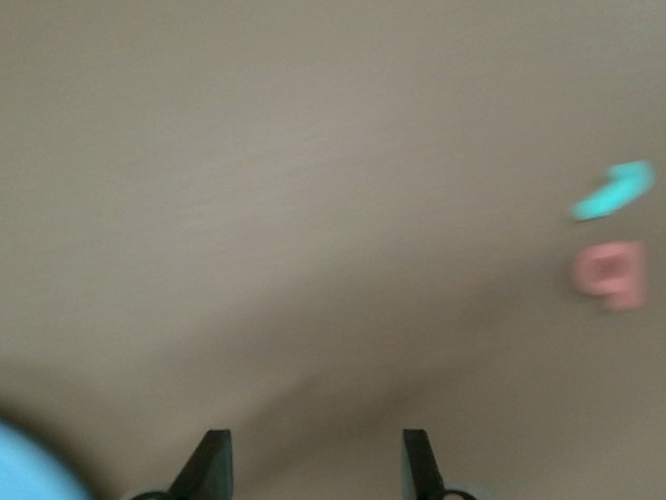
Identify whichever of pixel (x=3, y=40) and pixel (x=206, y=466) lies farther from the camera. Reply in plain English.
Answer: Between pixel (x=3, y=40) and pixel (x=206, y=466), the object deeper in the scene is pixel (x=3, y=40).
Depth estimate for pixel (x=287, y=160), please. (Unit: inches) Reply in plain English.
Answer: The distance from the camera to pixel (x=287, y=160) is 9.4 inches.
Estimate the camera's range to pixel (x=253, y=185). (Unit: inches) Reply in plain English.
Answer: Pixel (x=253, y=185) appears at a camera distance of 9.4 inches.
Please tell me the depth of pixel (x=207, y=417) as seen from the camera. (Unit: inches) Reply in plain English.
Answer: In camera coordinates, pixel (x=207, y=417) has a depth of 9.3 inches.
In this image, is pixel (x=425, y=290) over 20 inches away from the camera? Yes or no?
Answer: no
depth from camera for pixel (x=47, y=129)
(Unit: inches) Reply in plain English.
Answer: Looking through the camera, pixel (x=47, y=129) is about 9.2 inches away.
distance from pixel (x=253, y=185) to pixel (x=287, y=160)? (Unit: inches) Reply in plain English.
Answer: Taking depth into account, pixel (x=253, y=185) and pixel (x=287, y=160) are 0.8 inches apart.
